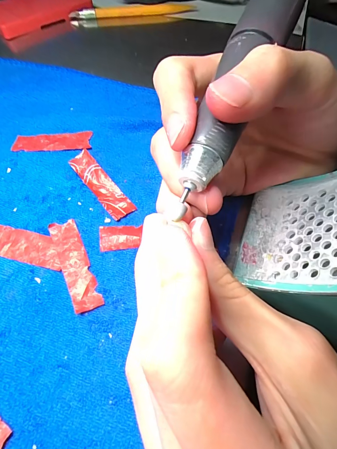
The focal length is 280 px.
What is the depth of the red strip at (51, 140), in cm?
20.8
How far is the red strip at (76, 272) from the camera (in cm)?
16.1
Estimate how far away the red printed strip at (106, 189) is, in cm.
18.7
